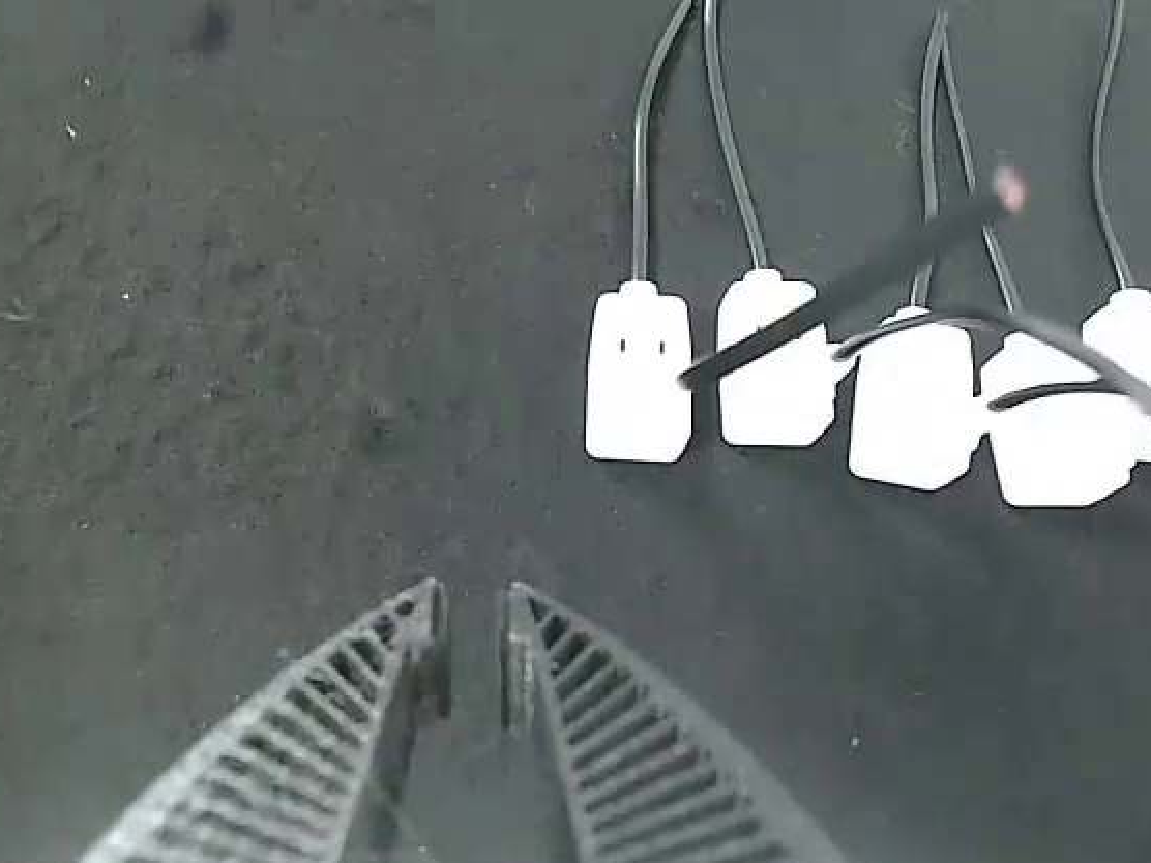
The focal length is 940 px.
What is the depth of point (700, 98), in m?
0.33
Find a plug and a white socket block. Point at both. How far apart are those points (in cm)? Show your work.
Plug: pixel (918, 414), depth ≈ 28.2 cm
White socket block: pixel (638, 404), depth ≈ 27.9 cm
Gap across the image ≈ 8.4 cm
Depth gap = 28.2 − 27.9 = 0.3 cm
Total distance = √(gap across the image² + depth gap²) = √(8.4² + 0.3²) = 8.4 cm
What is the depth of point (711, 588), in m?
0.28
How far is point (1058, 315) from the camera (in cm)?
30.8
